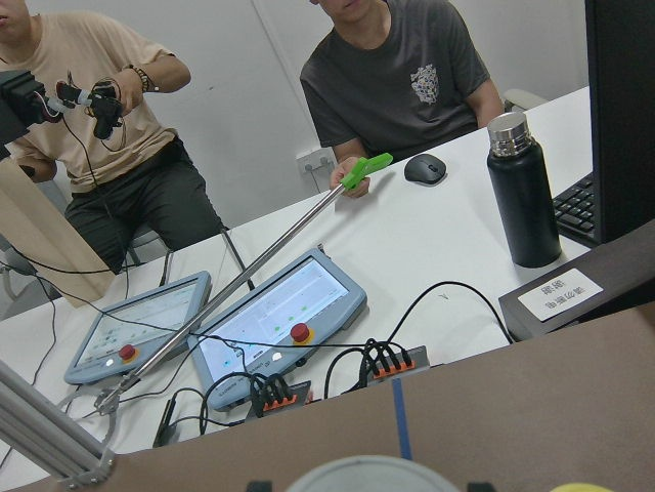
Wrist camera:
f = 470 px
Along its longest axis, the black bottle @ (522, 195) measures 9 in.
